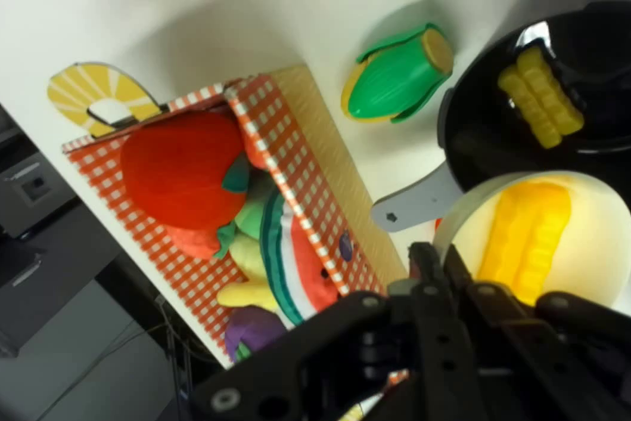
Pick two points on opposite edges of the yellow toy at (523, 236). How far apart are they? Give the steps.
True span ≈ 2.8 cm
Edge pixels: (491, 224), (556, 249)
Span in the image = √((556 - 491)² + (249 - 224)²) = 70 px
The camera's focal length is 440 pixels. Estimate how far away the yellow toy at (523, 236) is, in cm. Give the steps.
Depth = focal length · true span / span in the image = 440 · 2.8 / 70 = 17.6 cm
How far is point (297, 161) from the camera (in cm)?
26.3
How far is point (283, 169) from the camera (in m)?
0.247
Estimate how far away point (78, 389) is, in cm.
214.4
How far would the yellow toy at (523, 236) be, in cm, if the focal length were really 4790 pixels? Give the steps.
Depth = focal length · true span / span in the image = 4790 · 2.8 / 70 = 191.6 cm
